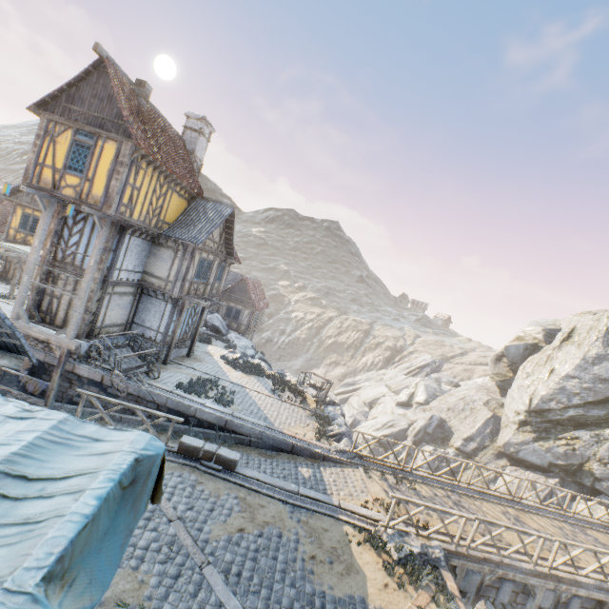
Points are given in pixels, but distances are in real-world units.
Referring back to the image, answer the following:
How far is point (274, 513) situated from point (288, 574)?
1848mm

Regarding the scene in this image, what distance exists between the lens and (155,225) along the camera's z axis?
1562 centimetres

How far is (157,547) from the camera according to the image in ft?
22.4

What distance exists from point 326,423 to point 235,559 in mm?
9507

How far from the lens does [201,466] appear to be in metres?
9.82

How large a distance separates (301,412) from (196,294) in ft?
30.8

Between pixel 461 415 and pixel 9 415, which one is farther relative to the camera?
pixel 461 415

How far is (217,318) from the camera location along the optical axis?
1164 inches

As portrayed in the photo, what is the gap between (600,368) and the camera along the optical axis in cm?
2225

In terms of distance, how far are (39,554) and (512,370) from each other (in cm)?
3918

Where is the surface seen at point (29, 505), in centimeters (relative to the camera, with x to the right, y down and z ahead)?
(-328, 240, 364)

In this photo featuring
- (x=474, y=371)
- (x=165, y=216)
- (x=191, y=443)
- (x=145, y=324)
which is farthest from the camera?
(x=474, y=371)

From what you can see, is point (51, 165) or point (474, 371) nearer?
point (51, 165)

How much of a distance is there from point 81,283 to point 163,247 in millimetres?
4189

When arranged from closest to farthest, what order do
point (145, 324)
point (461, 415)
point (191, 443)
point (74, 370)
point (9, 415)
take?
point (9, 415)
point (191, 443)
point (74, 370)
point (145, 324)
point (461, 415)

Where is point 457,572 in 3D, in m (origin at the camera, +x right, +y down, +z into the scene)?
(5.01, 8.79, 9.99)

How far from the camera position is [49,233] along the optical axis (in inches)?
560

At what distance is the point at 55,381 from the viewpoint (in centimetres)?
1372

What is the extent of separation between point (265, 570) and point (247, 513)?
67.1 inches

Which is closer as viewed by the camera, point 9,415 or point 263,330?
point 9,415

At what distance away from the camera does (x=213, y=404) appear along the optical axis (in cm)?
1426

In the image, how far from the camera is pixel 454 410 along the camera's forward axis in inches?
1345

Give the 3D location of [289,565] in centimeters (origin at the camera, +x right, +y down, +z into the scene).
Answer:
(-36, 643, 750)
